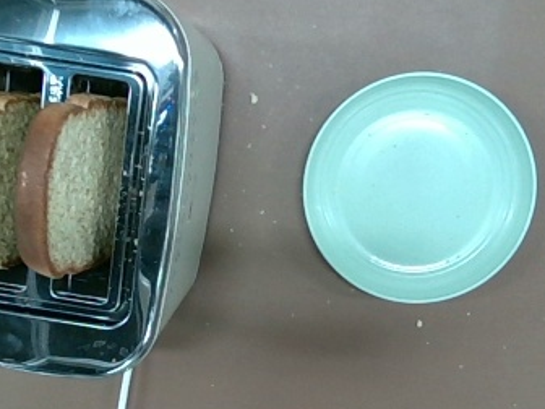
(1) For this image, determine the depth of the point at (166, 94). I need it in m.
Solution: 0.377 meters
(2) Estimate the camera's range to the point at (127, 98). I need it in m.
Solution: 0.396 meters
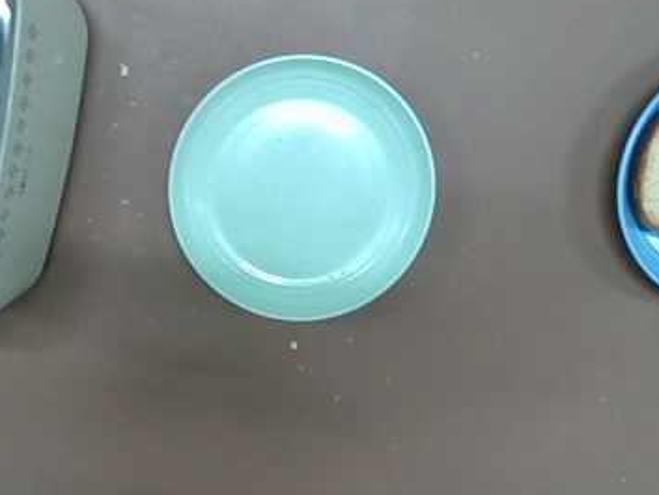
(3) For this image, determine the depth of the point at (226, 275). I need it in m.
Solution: 0.560 meters
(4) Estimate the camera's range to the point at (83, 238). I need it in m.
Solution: 0.558 meters
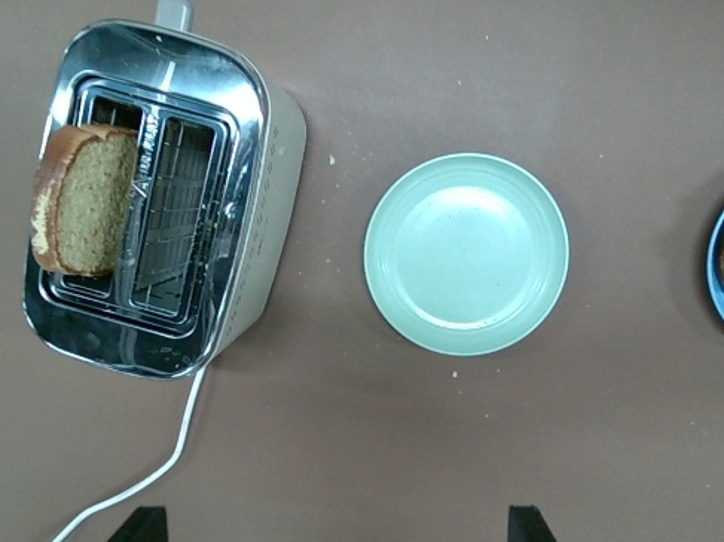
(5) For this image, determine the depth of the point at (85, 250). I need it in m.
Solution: 0.408 meters
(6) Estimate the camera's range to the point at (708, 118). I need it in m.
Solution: 0.551 meters
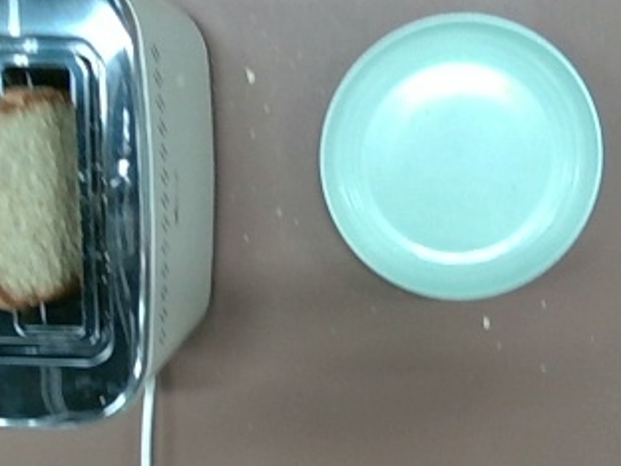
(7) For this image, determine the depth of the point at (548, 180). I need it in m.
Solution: 0.550 meters
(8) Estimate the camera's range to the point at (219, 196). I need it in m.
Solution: 0.582 meters
